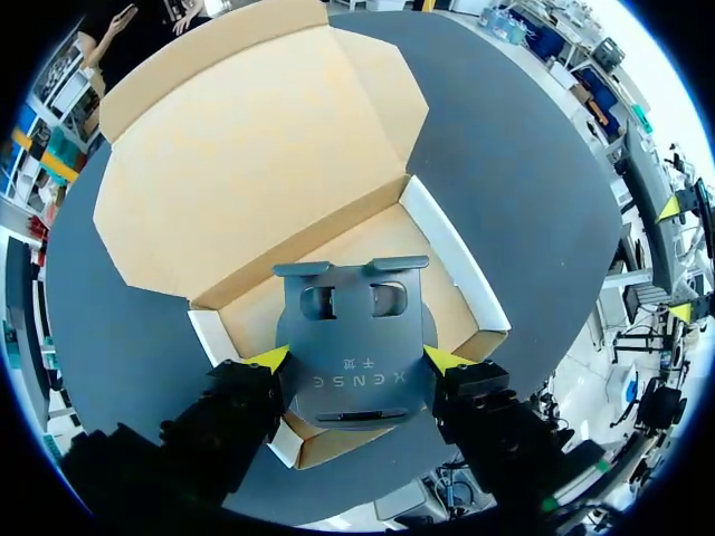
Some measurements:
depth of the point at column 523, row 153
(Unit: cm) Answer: 22.7 centimeters
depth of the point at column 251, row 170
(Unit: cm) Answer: 12.5 centimeters
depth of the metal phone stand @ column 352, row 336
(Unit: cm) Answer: 9.2 centimeters
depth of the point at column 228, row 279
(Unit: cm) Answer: 14.6 centimeters
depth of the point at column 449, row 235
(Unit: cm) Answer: 16.0 centimeters
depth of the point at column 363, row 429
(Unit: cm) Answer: 9.3 centimeters
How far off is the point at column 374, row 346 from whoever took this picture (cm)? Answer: 9.1 centimeters
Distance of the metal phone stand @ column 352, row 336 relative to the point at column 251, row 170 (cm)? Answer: 11.1 centimeters
